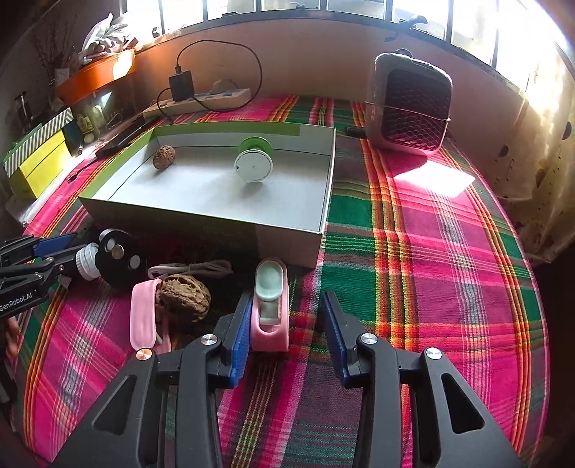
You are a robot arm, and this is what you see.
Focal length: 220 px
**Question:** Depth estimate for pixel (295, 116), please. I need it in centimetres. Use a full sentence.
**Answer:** The camera depth at pixel (295, 116) is 32.3 cm.

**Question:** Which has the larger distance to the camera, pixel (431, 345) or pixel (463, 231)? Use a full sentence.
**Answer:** Between pixel (431, 345) and pixel (463, 231), the one lying at greater depth is pixel (463, 231).

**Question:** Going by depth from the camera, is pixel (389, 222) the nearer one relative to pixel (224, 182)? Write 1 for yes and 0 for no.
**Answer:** 1

